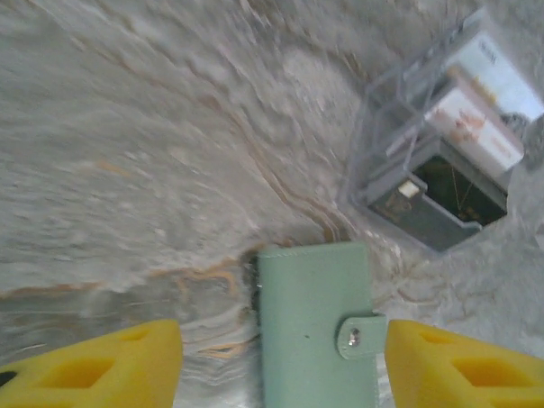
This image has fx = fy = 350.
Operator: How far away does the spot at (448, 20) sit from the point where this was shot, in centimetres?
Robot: around 33.5 cm
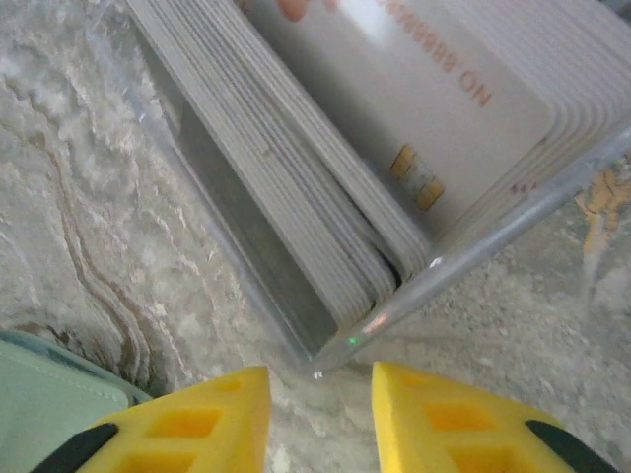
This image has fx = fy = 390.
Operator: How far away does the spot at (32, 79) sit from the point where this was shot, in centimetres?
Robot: around 17.1 cm
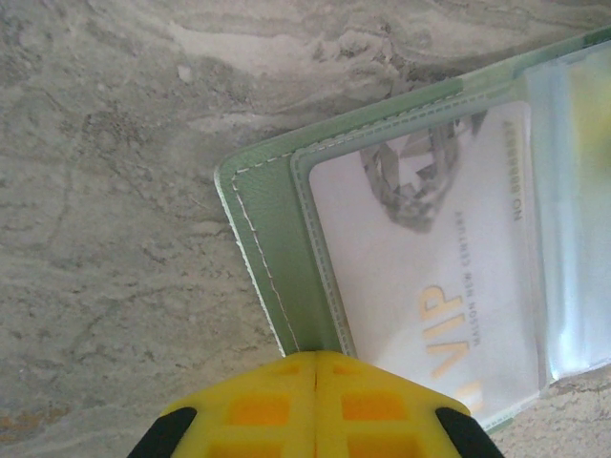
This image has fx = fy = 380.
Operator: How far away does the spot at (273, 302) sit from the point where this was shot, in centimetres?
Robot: around 8.3 cm
